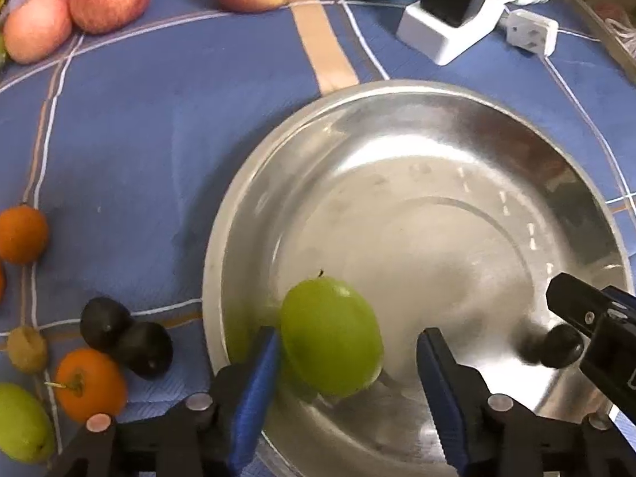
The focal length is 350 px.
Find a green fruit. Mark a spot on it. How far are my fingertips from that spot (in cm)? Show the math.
Where the fingertips would meet: at (344, 332), depth: about 13.1 cm
Green fruit: at (331, 334), depth: about 12.4 cm
Ahead = object depth - fingertip depth = 12.4 - 13.1 = -0.7 cm
Right of the fingertips: about -0.5 cm
Down from the fingertips: about -0.1 cm
Distance = sqrt(ahead^2 + right^2 + down^2) = sqrt((-0.7)^2 + (-0.5)^2 + (-0.1)^2) = 0.9 cm
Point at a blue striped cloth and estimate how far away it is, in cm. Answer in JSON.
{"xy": [127, 134], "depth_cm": 17.9}
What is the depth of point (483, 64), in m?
0.254
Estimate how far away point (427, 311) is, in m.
0.173
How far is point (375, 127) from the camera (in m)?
0.188
